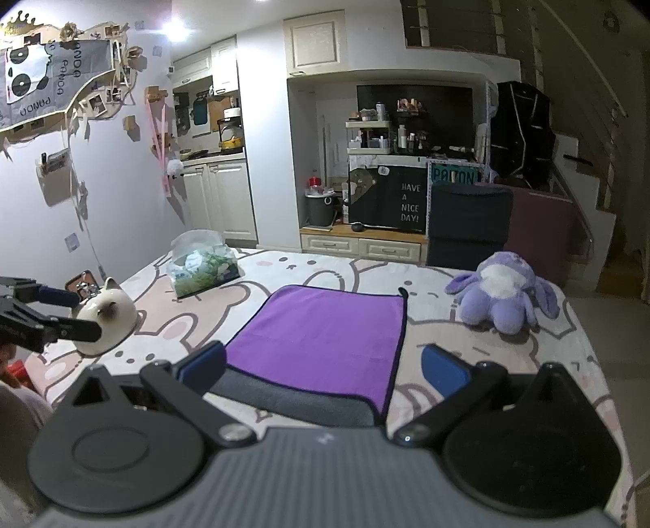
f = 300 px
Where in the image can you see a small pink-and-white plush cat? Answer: no small pink-and-white plush cat visible
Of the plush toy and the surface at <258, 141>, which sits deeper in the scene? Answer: the surface at <258, 141>
